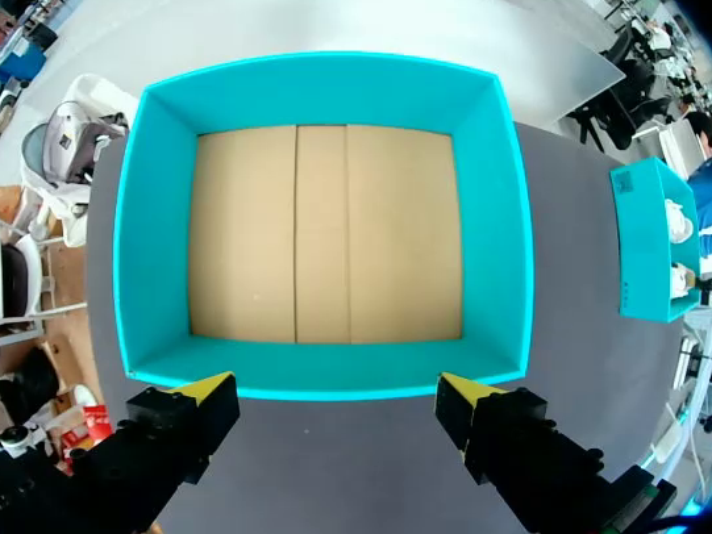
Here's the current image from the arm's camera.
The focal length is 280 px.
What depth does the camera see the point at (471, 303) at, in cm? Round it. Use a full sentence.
From the lens, the point at (471, 303) is about 32 centimetres away.
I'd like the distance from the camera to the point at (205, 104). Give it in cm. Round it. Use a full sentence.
From the viewpoint of this photo, the point at (205, 104) is 25 centimetres away.
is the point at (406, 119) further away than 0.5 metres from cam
No.
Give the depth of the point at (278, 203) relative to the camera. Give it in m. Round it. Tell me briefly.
The point at (278, 203) sits 0.33 metres from the camera.
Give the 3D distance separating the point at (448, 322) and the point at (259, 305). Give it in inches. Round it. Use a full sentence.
The segment joining the point at (448, 322) and the point at (259, 305) has a length of 9 inches.
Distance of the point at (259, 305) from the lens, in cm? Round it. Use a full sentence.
The point at (259, 305) appears at a camera distance of 32 centimetres.
